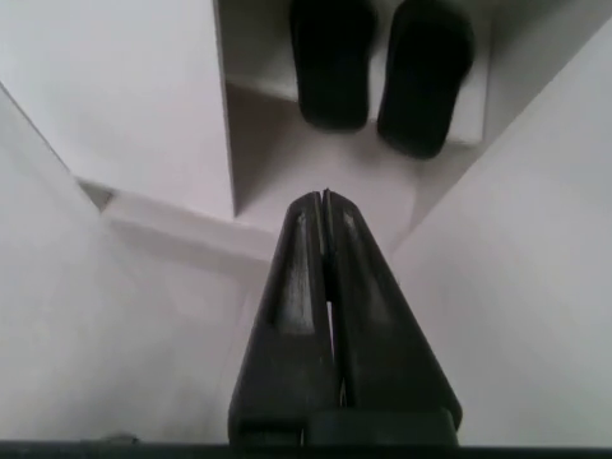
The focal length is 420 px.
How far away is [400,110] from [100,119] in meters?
0.379

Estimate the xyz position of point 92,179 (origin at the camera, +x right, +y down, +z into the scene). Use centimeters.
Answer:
(-36.9, -8.7, 70.5)

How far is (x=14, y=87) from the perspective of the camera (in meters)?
0.511

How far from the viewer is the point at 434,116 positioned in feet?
1.517

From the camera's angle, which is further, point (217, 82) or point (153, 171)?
point (153, 171)

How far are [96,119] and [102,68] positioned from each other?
114 millimetres

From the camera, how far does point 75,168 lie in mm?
682

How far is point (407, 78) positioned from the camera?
46.3 centimetres

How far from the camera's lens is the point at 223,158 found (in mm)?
555

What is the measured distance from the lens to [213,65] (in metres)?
0.398

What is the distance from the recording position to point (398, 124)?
0.466 metres

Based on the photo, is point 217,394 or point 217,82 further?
point 217,394

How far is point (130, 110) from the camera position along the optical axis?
19.58 inches

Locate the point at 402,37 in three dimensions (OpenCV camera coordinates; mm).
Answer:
(105, -210, 459)

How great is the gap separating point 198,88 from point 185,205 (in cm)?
30.8

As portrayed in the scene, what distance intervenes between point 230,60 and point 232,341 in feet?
1.384

